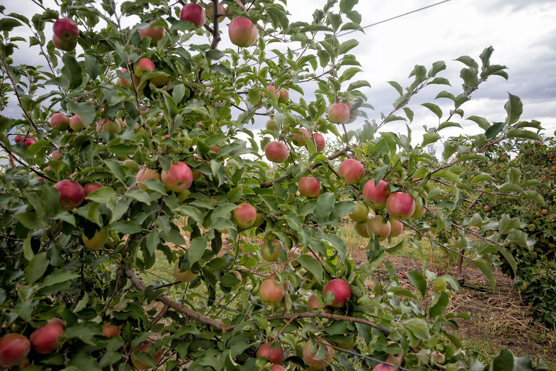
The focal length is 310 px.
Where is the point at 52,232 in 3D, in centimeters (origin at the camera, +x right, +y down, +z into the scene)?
(-68, 14, 94)

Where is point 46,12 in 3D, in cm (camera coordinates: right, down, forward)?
(-76, -57, 103)

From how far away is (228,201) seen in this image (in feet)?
2.85

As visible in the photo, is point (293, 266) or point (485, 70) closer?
point (485, 70)

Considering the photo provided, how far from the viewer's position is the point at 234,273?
121 centimetres

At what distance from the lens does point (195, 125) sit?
47.5 inches

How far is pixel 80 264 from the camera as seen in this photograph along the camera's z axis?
1212 mm

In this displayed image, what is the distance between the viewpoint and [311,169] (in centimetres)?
109

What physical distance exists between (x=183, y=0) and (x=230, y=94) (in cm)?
39

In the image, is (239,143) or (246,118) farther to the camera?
(246,118)

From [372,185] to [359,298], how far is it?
0.32 m

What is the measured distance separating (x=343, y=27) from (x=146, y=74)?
0.72 meters

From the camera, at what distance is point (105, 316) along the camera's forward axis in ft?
3.40

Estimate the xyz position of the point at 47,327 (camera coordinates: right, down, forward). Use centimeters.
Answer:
(-61, 38, 83)

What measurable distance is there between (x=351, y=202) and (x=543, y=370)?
542 millimetres

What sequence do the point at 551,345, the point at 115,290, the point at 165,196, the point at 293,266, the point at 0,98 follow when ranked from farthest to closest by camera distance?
the point at 551,345
the point at 0,98
the point at 293,266
the point at 115,290
the point at 165,196

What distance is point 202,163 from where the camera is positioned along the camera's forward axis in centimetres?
86

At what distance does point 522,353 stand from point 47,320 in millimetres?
3325

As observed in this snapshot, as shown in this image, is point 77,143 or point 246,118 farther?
point 246,118

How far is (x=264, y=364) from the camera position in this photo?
805 mm

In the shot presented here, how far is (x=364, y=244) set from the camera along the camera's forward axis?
5.57 meters

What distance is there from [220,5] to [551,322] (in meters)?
3.81

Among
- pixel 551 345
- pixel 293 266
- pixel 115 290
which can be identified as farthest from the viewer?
pixel 551 345
